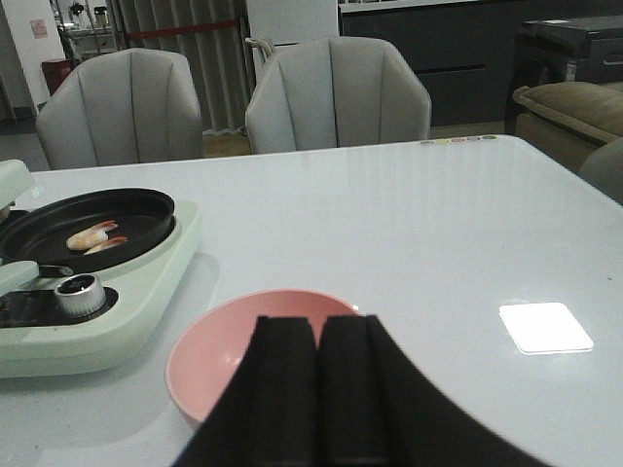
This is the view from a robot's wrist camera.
Input: Tell me the depth offset from point (289, 183) to point (364, 102). Reply in plain English.
Output: Relative to the camera, point (364, 102) is deeper than point (289, 183) by 42.6 centimeters.
Input: Compared with point (126, 103), is point (87, 300) closer to the camera?
Output: Yes
Input: Taking depth into account, what's the distance between point (289, 183) and point (126, 103)? Reply in plain English.
Output: Between point (289, 183) and point (126, 103), the distance is 77.4 centimeters.
Input: nearer the camera? point (99, 95) or point (506, 292)
Reply in plain English.
Output: The nearer to the camera, of point (99, 95) and point (506, 292), is point (506, 292).
Input: In this picture, how far from the camera is point (524, 354)? Reply in plain English.
Output: The z-distance from the camera to point (524, 354) is 35.2 centimeters.
